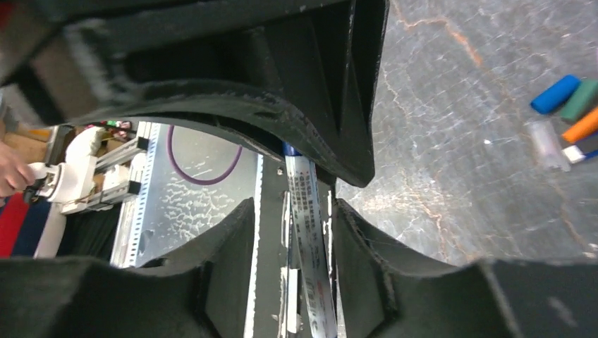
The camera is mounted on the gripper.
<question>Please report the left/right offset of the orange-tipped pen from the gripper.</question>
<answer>About 8.4 inches right.</answer>
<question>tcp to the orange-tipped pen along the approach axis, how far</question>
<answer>That'd be 3.3 inches.</answer>
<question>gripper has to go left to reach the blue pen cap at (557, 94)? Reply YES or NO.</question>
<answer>NO</answer>
